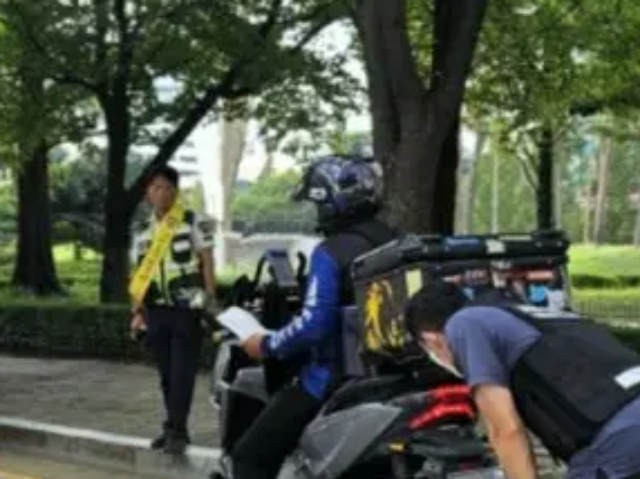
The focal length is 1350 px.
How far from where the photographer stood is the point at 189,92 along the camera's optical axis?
59.7ft

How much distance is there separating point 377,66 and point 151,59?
25.3 feet

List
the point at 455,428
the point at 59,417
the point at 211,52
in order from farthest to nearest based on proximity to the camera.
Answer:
the point at 211,52
the point at 59,417
the point at 455,428

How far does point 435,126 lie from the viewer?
375 inches

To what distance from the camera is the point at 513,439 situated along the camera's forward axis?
3533mm

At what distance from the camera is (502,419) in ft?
11.6

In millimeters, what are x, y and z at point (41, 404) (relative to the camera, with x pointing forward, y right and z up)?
(11308, -2354, -1389)

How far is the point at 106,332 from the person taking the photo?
14.9m

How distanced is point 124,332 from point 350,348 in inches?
386

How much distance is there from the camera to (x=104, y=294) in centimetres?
1902

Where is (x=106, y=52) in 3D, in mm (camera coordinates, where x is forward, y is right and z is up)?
(16987, -2666, 2322)

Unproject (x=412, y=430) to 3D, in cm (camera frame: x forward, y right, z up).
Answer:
(462, 32, -66)

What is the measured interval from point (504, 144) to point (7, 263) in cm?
2104

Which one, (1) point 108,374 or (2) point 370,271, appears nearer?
(2) point 370,271

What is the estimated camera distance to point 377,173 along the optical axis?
17.2 ft

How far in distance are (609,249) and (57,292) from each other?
132 feet

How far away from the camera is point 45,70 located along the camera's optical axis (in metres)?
17.0

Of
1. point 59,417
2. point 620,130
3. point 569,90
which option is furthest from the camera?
point 620,130

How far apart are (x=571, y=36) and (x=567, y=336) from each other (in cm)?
1524

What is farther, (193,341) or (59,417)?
(59,417)

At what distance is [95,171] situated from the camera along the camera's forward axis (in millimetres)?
38390

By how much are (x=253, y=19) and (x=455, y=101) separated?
790 cm

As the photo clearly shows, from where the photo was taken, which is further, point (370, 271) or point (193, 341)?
point (193, 341)
